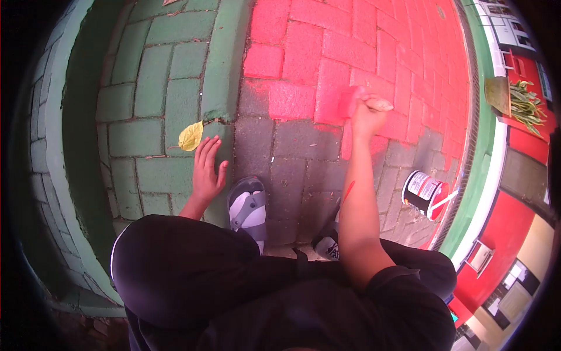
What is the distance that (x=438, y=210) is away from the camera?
538mm

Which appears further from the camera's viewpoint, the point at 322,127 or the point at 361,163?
the point at 322,127

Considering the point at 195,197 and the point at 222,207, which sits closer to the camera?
the point at 195,197

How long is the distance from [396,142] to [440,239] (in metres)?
1.46

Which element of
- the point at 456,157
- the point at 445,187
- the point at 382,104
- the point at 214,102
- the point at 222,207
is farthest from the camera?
the point at 456,157

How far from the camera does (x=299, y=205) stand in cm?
57.2

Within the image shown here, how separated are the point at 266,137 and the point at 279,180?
0.432 feet

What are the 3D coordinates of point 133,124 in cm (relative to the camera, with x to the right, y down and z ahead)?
(-41.7, -13.6, 34.0)

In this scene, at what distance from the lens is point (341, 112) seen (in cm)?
50.4

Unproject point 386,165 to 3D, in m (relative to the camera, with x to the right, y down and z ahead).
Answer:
(0.383, -0.034, 0.620)

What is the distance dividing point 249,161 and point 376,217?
0.35 meters

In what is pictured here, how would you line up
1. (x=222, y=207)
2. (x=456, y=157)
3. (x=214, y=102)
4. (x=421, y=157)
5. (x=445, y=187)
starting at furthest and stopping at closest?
(x=456, y=157) > (x=421, y=157) > (x=445, y=187) > (x=222, y=207) > (x=214, y=102)

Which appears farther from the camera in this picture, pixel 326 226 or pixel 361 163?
pixel 326 226

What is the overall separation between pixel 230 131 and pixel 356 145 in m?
0.31

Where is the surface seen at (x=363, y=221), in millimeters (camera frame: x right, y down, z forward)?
(153, 94, 331)

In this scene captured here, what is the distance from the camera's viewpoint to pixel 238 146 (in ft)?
1.52

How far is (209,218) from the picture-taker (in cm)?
48.8

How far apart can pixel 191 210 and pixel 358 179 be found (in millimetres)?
391

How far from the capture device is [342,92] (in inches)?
19.16

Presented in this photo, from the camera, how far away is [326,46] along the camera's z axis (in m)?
0.43

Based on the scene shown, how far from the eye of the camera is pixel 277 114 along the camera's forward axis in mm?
461

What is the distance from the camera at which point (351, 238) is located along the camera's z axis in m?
0.32

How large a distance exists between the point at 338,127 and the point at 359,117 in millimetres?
165
